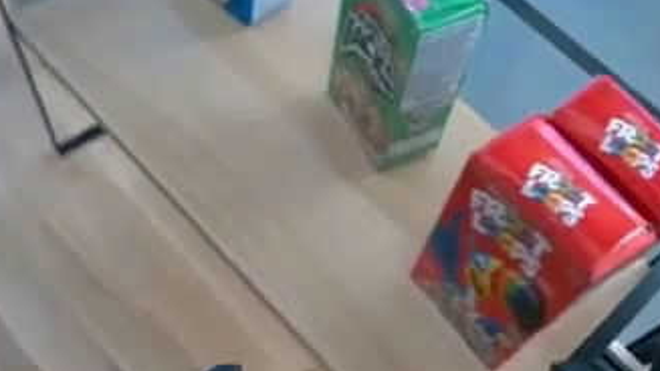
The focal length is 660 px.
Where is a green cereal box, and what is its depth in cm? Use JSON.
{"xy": [412, 15], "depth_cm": 30.8}
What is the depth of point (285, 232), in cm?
38.3
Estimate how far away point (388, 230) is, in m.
0.394
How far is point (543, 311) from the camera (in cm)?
29.5
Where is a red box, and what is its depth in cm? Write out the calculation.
Location: (537, 232)
Endpoints: (465, 171), (573, 302)
Span in the image = √((573 − 465)² + (302 − 171)²) = 170 px
True span ≈ 7.3 cm
Depth = focal length × true span ÷ span in the image = 660 × 7.3 ÷ 170 = 28.3 cm
